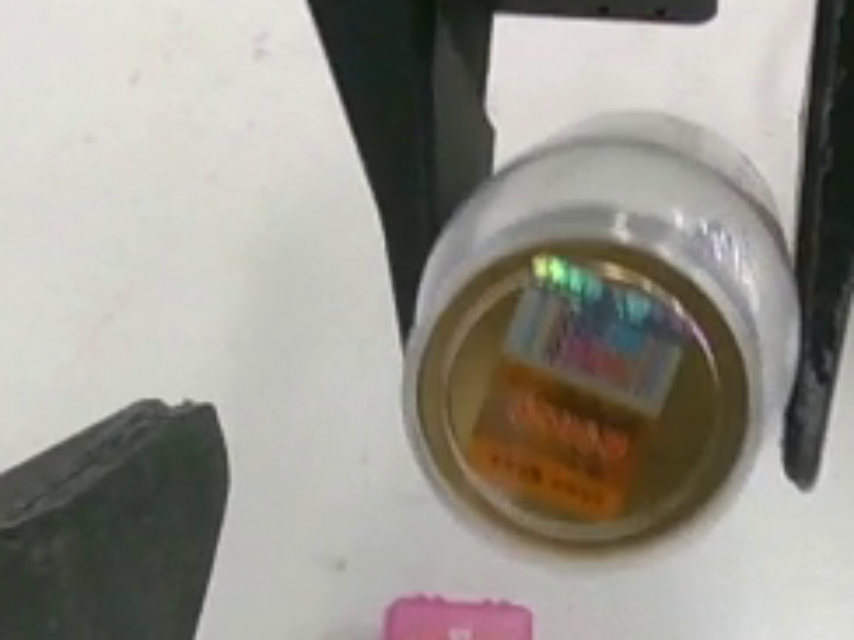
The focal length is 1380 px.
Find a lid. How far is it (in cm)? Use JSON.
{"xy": [582, 375], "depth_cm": 15.0}
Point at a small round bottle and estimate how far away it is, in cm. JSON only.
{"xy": [603, 309], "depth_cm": 14.8}
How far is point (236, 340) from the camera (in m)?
0.445
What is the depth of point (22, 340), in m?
0.435
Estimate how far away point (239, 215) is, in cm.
48.0
